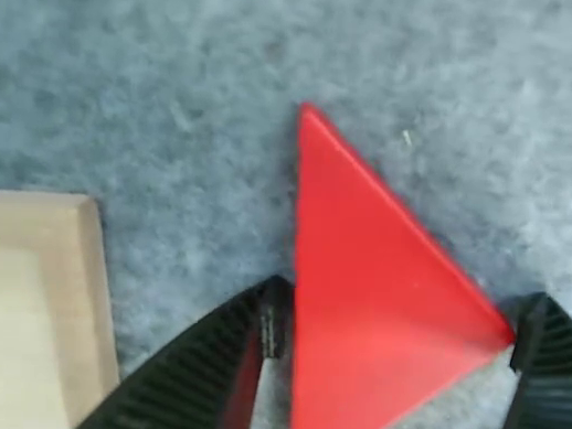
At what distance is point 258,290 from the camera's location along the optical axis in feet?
0.373

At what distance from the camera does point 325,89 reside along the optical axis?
0.100 meters

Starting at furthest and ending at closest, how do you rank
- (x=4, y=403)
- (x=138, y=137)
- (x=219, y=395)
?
(x=4, y=403) → (x=138, y=137) → (x=219, y=395)

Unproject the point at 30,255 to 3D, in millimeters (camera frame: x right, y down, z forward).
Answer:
(-58, 9, 118)

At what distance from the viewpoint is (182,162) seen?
10.9cm

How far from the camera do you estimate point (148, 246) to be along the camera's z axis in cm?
11.7

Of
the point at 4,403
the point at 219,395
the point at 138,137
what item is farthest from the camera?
the point at 4,403

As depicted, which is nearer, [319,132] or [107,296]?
[319,132]

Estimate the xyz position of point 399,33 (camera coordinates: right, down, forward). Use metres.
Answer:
(0.022, -0.035, 0.095)

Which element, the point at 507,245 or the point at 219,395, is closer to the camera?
the point at 219,395

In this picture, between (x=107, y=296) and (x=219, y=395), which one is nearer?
(x=219, y=395)

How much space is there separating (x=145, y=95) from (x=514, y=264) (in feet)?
0.289

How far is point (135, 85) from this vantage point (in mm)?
104

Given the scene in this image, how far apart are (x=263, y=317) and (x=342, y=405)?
33 mm

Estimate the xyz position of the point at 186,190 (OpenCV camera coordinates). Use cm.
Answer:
(-2.2, -0.5, 11.1)

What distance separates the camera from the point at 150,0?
0.320 feet

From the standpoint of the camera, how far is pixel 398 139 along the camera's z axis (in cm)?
10.2

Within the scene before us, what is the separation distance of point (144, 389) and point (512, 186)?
0.269 feet

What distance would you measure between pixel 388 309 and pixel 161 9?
3.08 inches

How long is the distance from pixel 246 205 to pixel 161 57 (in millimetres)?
35

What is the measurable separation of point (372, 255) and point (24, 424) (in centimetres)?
10.4

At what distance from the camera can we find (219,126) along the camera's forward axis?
10.5 centimetres

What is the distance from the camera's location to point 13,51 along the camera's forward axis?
0.104 m
